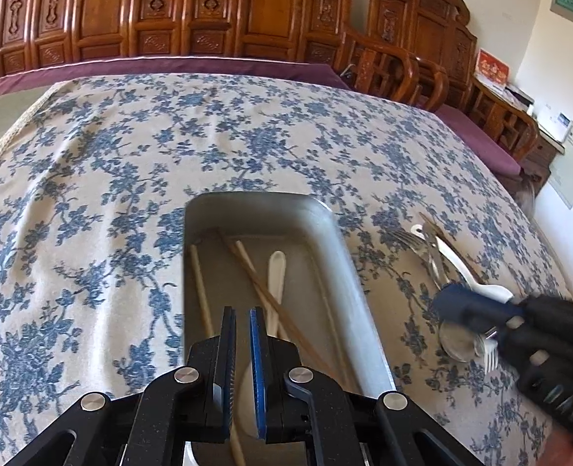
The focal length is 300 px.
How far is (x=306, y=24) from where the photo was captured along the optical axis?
107.5cm

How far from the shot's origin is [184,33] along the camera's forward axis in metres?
0.988

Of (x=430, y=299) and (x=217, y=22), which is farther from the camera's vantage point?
(x=217, y=22)

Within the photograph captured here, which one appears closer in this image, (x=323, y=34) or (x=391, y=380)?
(x=391, y=380)

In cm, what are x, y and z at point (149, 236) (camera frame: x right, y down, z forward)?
(-12.7, 0.3, 26.1)

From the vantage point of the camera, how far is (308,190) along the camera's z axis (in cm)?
35.8

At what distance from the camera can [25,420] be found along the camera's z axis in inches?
4.67

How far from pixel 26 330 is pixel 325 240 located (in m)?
0.266

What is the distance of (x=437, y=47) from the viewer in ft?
3.991

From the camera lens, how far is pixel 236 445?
160 mm

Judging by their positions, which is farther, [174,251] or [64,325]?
[174,251]

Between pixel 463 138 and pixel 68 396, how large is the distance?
125.5cm

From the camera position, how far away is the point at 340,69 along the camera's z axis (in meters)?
1.166

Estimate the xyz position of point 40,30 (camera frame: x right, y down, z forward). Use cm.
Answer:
(-102.1, -91.5, 75.8)

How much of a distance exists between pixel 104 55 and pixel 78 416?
4.532 ft

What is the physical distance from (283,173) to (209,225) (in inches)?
5.71

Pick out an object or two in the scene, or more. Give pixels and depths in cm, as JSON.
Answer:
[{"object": "tray", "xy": [347, 259], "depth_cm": 22.4}]

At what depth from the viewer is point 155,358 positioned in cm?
18.9
